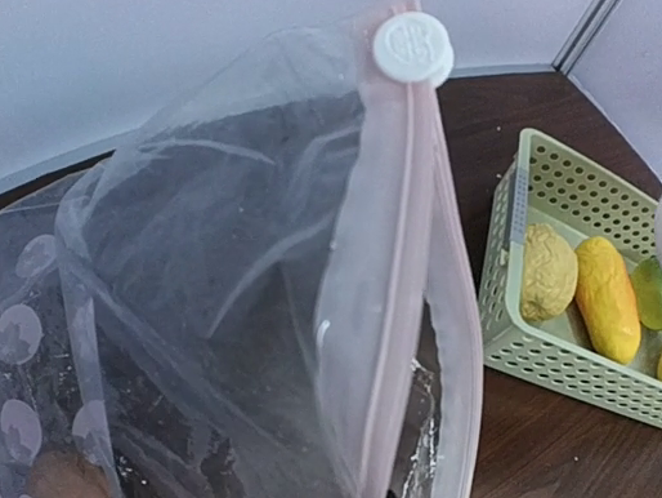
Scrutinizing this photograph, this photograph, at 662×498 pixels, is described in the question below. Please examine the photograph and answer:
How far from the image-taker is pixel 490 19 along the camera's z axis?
506 millimetres

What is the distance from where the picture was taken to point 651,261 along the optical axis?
1.164ft

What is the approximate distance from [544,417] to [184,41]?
0.444 meters

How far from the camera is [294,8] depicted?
1.236ft

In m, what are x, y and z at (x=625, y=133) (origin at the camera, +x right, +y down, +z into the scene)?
(0.491, -0.207, 0.600)

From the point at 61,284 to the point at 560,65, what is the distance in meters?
0.790

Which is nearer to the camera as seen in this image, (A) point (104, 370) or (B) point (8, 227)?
(A) point (104, 370)

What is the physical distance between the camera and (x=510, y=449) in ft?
0.919

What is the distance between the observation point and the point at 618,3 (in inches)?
20.74

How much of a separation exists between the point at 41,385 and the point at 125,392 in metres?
0.064

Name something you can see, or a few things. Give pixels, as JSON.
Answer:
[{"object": "white slider", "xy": [414, 48]}]

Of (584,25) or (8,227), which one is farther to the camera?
(584,25)

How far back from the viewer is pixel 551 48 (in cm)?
62.1

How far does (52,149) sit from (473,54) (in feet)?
1.761

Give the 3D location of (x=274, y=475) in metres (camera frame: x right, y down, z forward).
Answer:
(-0.036, 0.137, 0.239)

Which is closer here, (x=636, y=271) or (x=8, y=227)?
(x=8, y=227)

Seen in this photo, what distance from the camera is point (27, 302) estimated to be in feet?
0.886

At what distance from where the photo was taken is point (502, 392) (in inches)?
12.01
